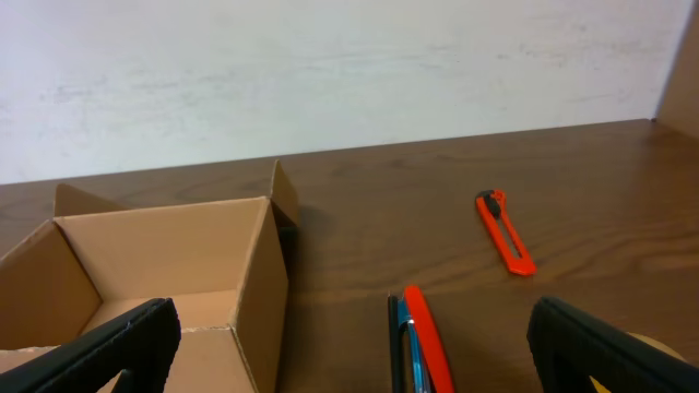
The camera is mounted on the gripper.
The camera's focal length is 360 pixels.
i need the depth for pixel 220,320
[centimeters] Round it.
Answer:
Approximately 31 cm.
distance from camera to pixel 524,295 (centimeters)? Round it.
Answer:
Approximately 31 cm.
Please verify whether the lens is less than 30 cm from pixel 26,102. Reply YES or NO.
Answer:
NO
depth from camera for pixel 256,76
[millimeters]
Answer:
I'd estimate 541 mm.
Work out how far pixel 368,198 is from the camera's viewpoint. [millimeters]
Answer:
I'd estimate 473 mm.
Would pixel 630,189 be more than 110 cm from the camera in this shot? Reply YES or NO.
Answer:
NO
